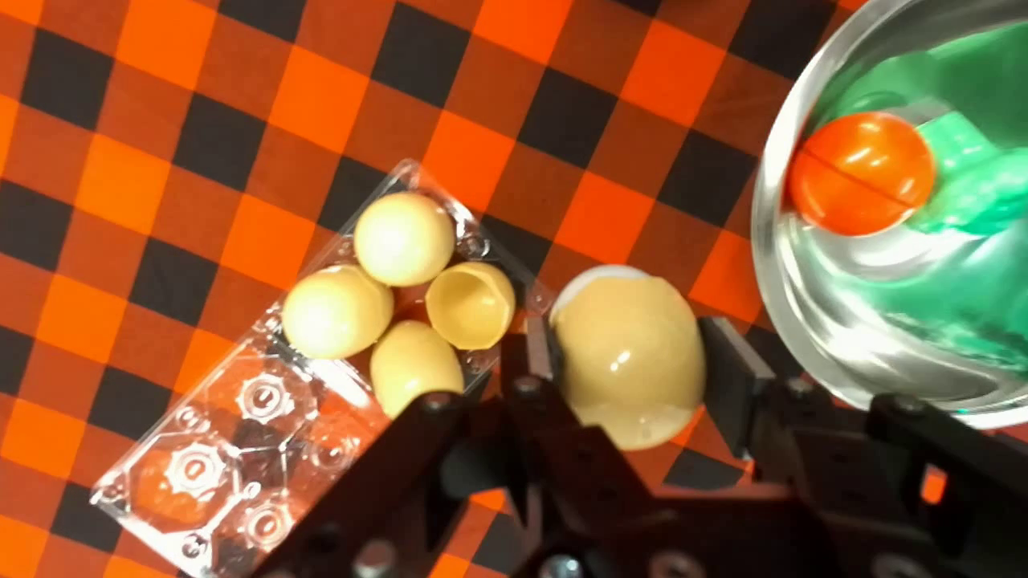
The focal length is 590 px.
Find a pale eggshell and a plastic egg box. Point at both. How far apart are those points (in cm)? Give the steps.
Pale eggshell: pixel (415, 366), depth ≈ 27.2 cm
Plastic egg box: pixel (222, 476), depth ≈ 34.7 cm
Gap in the image plane ≈ 14.6 cm
Depth gap = 34.7 - 27.2 = 7.5 cm
Distance = √(gap in the image plane² + depth gap²) = √(14.6² + 7.5²) = 16.4 cm
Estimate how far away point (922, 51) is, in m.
0.273
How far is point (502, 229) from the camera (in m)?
0.316
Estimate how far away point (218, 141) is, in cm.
30.8
